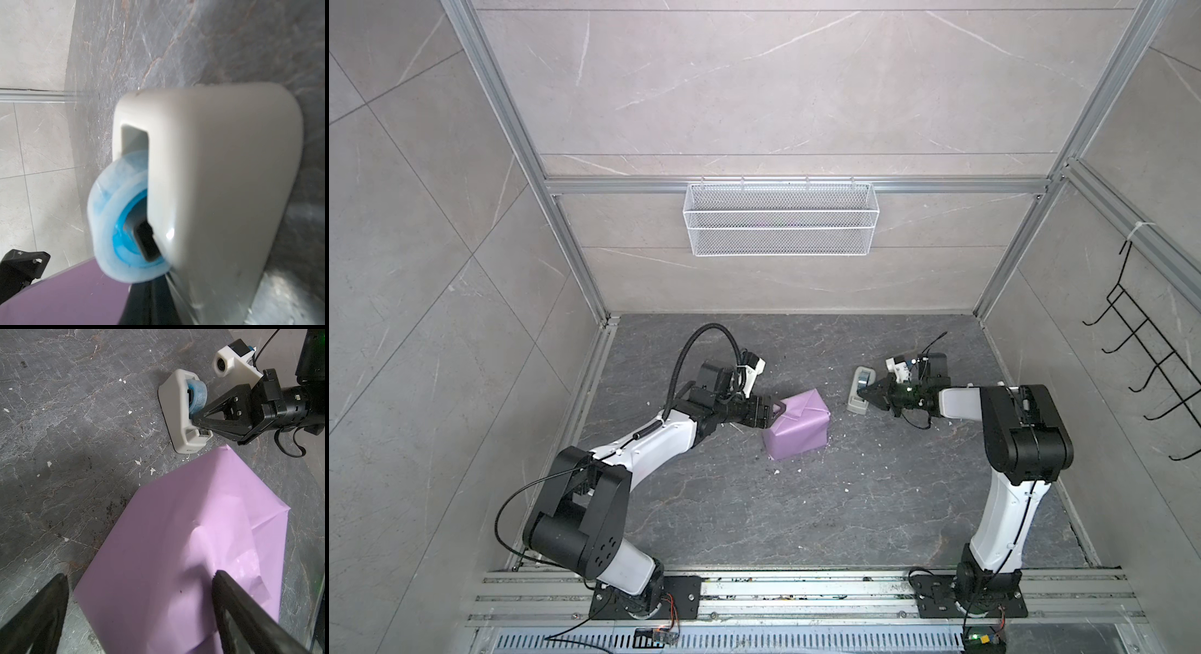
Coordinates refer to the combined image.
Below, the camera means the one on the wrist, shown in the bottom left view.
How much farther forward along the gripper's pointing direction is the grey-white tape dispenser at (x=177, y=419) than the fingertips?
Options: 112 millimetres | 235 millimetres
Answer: 235 millimetres
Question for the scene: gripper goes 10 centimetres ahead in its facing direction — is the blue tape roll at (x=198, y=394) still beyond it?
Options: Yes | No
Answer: Yes
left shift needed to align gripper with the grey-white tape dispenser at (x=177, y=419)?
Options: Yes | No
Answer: No
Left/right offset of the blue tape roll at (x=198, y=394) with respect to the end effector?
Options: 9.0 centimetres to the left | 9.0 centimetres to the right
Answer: 9.0 centimetres to the right
